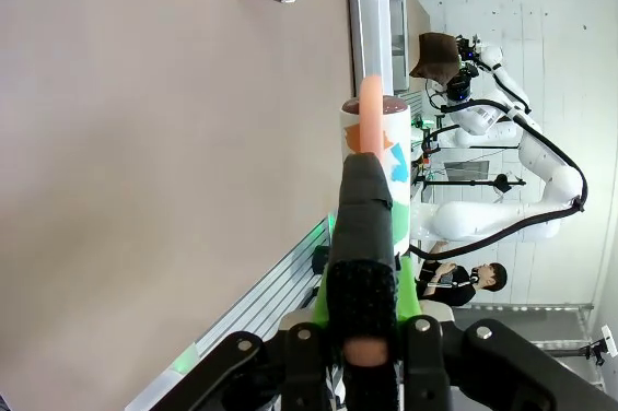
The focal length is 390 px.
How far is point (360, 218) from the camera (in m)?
0.133
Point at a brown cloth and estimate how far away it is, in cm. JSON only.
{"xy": [439, 62], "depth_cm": 103.7}
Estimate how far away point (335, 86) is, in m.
0.722
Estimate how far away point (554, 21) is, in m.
3.309
